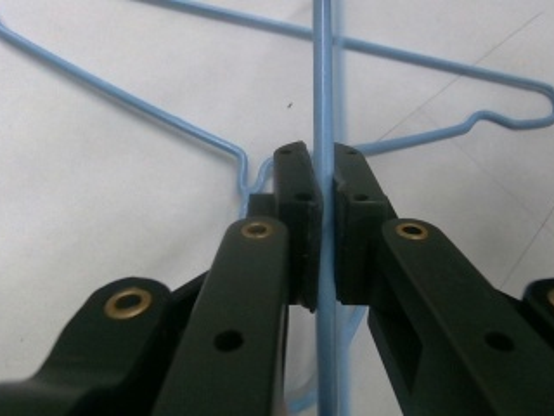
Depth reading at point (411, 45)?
24.0 cm
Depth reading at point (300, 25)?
22.6 cm
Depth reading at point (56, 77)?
17.4 cm
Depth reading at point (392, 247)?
7.5 cm
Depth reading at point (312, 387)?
13.8 cm
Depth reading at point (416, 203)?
18.5 cm
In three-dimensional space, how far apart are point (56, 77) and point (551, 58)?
32.1 cm
